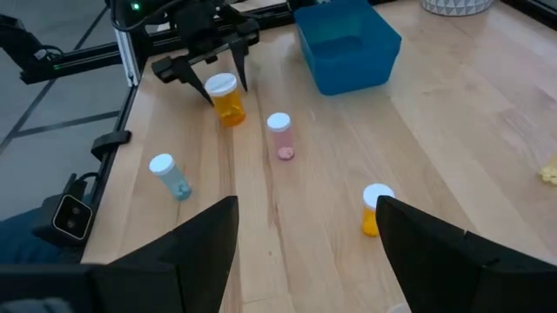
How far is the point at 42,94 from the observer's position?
238.4cm

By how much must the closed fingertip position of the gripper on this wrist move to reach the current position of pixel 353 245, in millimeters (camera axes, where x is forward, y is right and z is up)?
(169, 62, -68)

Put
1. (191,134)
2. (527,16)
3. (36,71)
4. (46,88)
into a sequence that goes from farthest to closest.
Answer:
(46,88)
(36,71)
(527,16)
(191,134)

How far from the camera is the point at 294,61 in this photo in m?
0.512

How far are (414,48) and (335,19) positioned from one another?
149 millimetres

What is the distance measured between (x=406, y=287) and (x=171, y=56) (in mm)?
638

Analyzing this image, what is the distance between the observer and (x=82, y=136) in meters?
1.893

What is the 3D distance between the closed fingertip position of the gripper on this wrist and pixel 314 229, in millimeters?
197

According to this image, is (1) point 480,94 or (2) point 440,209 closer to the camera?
(2) point 440,209

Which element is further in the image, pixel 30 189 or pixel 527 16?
pixel 30 189

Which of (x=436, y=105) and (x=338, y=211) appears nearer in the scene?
(x=338, y=211)

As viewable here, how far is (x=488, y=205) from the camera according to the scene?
28.1cm

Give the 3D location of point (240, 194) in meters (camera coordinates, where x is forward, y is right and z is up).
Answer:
(0.339, -0.048, -0.044)

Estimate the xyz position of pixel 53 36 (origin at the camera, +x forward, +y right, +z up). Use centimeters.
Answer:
(279.8, -227.5, 122.5)

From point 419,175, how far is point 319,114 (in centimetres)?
15.9

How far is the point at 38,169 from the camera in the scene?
5.670ft

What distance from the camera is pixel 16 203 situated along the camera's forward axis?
1.572 m

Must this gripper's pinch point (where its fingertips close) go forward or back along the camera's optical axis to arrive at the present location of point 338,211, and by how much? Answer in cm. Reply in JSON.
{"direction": "forward", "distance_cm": 19.5}

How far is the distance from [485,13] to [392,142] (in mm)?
378

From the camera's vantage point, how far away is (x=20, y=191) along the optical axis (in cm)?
162.5

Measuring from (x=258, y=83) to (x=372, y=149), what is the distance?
0.234m

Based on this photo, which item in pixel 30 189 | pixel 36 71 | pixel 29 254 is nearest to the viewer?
pixel 36 71

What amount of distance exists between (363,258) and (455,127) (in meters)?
0.214

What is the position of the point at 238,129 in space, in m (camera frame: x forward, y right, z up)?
(0.416, -0.061, 0.043)

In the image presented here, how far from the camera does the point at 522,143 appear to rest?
0.323m

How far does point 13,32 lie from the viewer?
21.88 inches

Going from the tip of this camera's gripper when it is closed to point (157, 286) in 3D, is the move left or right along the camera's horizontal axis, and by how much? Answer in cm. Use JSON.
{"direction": "left", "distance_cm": 3.3}
